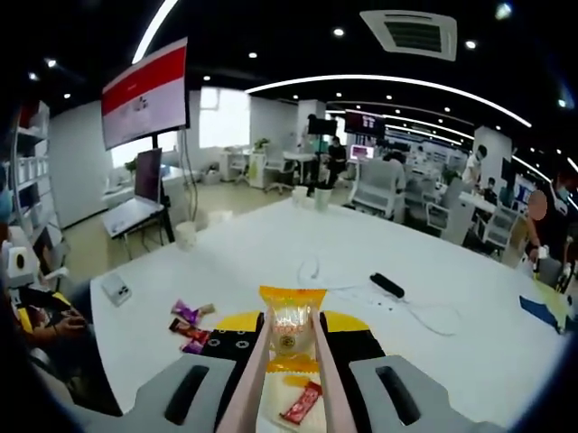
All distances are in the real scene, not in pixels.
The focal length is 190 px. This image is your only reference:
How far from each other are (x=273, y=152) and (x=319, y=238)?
3.376 m

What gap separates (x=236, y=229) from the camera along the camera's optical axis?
0.744 metres

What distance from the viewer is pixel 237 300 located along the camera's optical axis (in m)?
0.416

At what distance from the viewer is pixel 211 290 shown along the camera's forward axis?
43.7cm

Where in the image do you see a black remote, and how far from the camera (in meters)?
[386,285], 0.460 meters

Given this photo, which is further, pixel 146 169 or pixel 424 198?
pixel 424 198

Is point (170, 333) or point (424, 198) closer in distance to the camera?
point (170, 333)

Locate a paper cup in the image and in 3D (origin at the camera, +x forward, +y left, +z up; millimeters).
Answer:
(184, 234), at (562, 356, -38)

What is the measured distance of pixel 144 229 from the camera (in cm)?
220.4

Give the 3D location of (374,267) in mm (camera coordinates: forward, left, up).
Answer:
(551, -258, -138)

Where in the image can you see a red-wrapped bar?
(301,403)

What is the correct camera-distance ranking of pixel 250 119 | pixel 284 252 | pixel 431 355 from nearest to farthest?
pixel 431 355 < pixel 284 252 < pixel 250 119

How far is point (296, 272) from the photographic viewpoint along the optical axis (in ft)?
1.724

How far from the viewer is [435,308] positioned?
37.1 centimetres

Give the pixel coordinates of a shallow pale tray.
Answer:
[275, 409]

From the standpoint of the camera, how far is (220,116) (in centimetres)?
424.5

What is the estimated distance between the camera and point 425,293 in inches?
16.93

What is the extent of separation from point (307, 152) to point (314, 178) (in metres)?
0.624

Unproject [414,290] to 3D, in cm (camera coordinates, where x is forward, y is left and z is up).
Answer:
(44.6, -35.1, -19.5)

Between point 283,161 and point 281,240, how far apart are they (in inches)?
123.55

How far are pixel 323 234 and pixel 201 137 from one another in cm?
467.8
